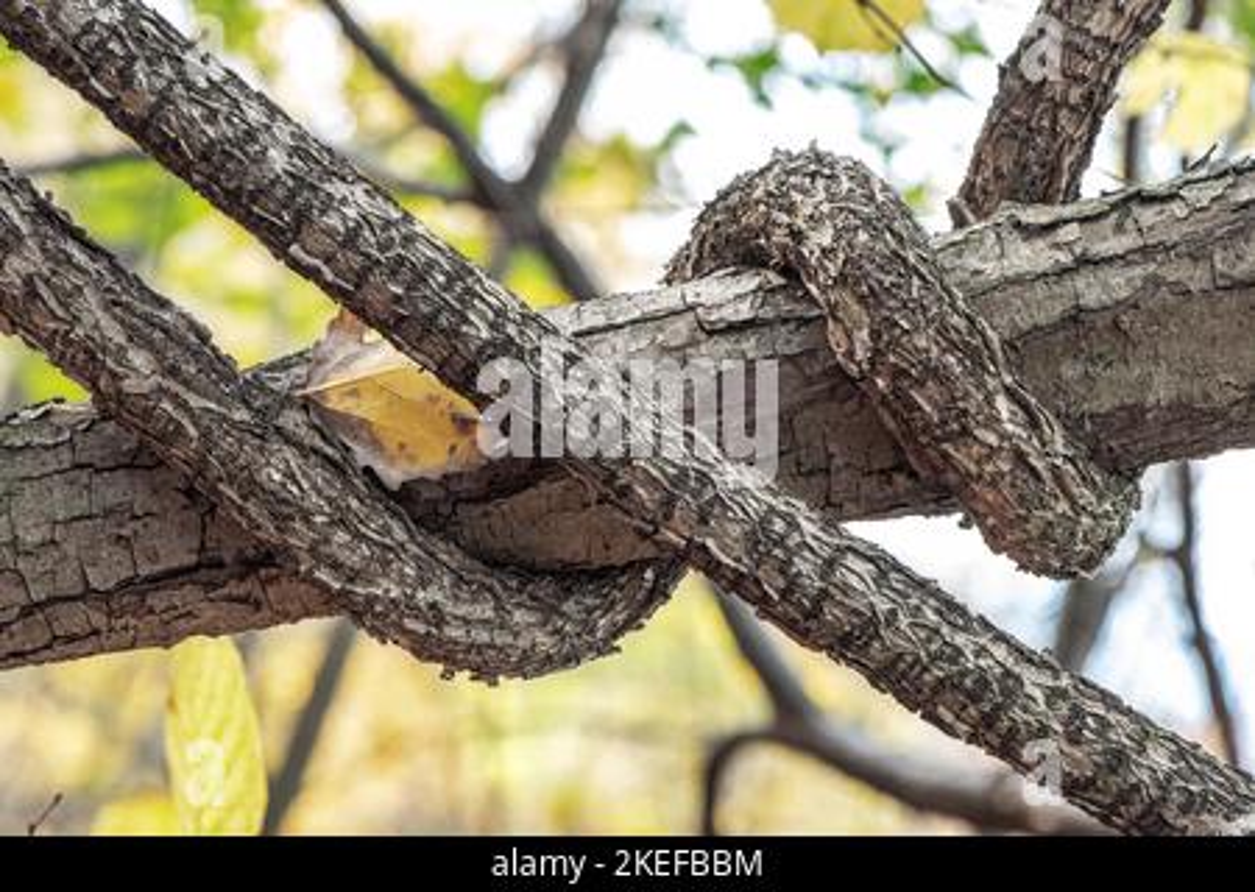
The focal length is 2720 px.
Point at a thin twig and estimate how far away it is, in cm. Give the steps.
Position in the image: (1197, 614)
Endpoints: (1175, 466), (1231, 762)
Size in the image = sqrt((1231 - 1175)^2 + (762 - 466)^2) = 301 px
Actual size ≈ 15.6 cm
Depth = focal length * actual size / size in the image = 2720 * 15.6 / 301 = 141.0 cm
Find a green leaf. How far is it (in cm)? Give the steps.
Position in the image: (213, 742)
Endpoints: (202, 639), (224, 834)
Size in the image = sqrt((224 - 202)^2 + (834 - 639)^2) = 196 px
Actual size ≈ 8.2 cm
Depth = focal length * actual size / size in the image = 2720 * 8.2 / 196 = 113.8 cm
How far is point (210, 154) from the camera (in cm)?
91.6
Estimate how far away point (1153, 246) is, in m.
0.976
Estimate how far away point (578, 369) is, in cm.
93.5
